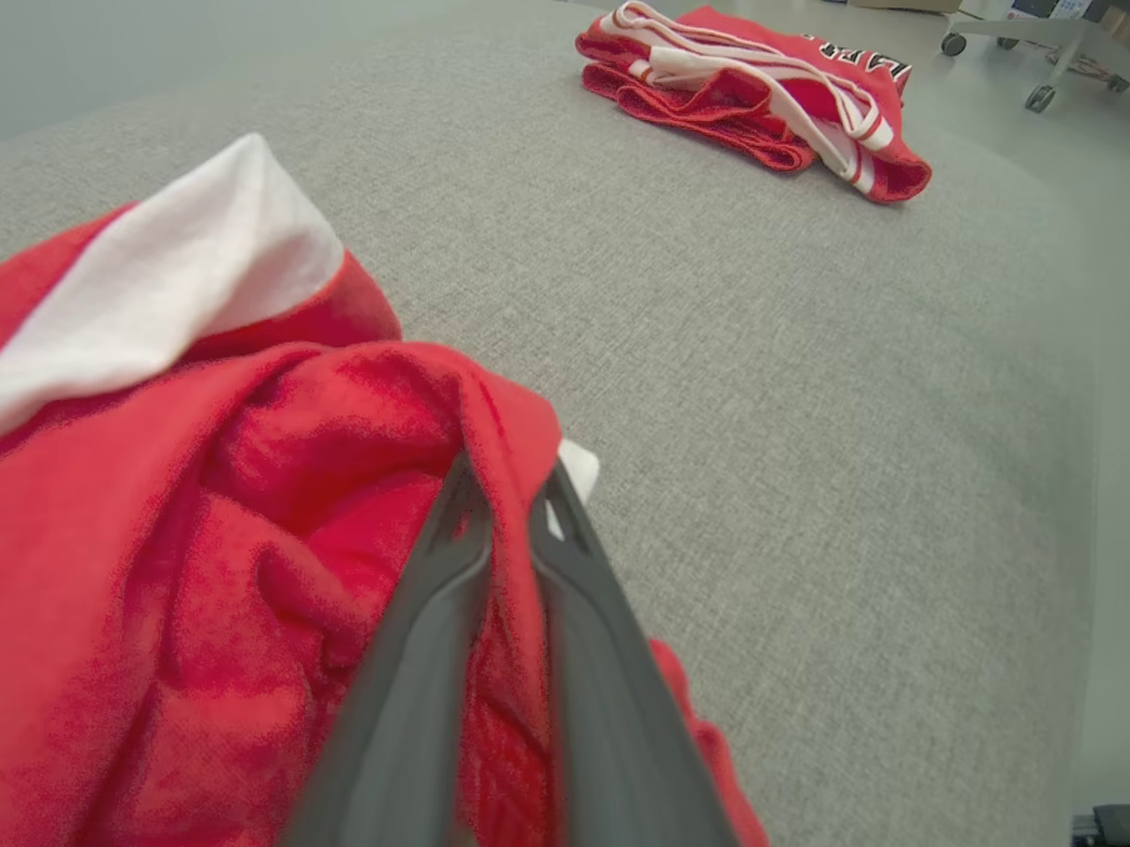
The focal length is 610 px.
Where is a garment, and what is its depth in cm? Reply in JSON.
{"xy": [791, 98], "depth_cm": 30.6}
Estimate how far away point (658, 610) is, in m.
0.15
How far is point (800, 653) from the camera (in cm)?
15.0
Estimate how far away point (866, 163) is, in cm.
30.1
